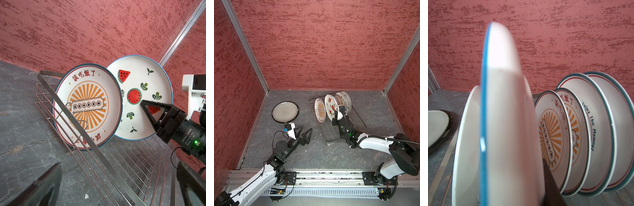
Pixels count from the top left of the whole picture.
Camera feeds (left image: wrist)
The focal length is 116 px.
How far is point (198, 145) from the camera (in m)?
0.213
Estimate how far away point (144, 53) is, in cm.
76.6
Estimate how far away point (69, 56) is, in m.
0.540
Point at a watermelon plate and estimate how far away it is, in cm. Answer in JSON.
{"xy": [134, 80], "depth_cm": 31.0}
